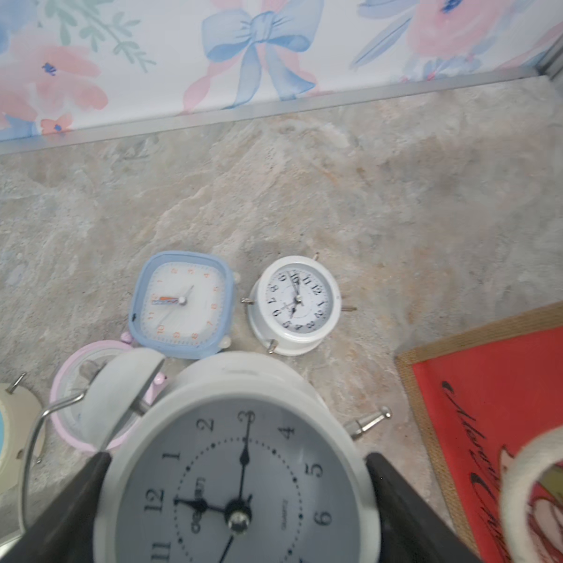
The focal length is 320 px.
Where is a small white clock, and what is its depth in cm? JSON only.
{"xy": [293, 301], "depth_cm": 30.0}
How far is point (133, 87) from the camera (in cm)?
38.3
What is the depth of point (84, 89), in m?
0.368
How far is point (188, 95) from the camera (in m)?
0.410
